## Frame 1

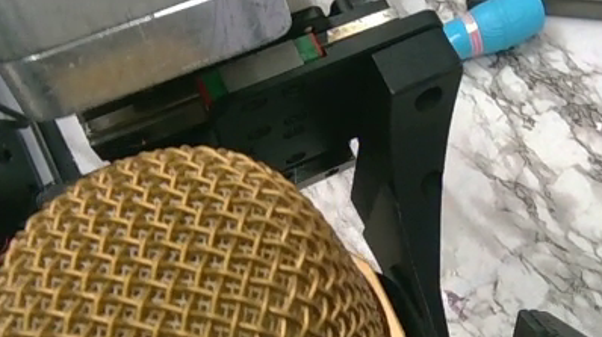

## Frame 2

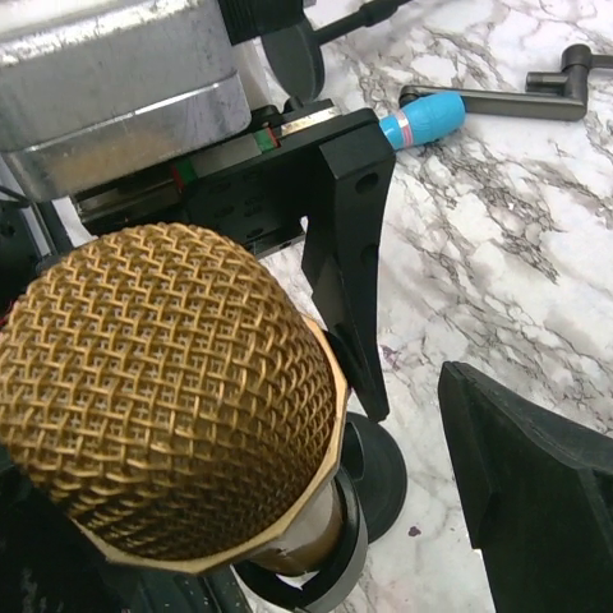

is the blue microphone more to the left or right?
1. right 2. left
1.
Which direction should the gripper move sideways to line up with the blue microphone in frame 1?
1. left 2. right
2.
